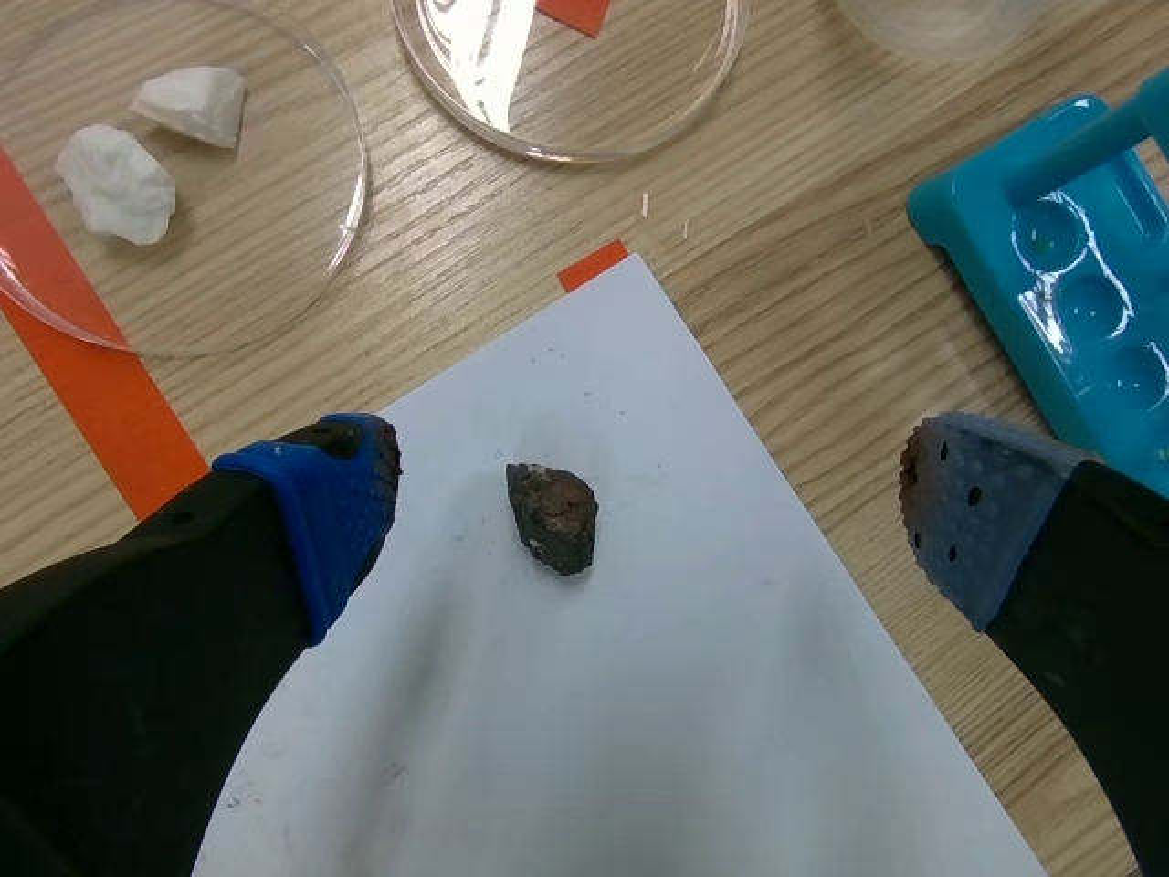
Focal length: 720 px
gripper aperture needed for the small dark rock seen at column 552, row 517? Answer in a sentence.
The physical width of the small dark rock seen at column 552, row 517 comes out to 1.8 cm.

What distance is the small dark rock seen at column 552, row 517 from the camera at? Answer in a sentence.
From where the picture was taken, the small dark rock seen at column 552, row 517 is about 15.8 cm away.

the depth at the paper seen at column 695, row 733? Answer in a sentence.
From the lens, the paper seen at column 695, row 733 is about 17.8 cm away.

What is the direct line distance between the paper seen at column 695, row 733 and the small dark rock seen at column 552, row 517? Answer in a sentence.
Measured point to point, the paper seen at column 695, row 733 and the small dark rock seen at column 552, row 517 are 6.8 cm apart.

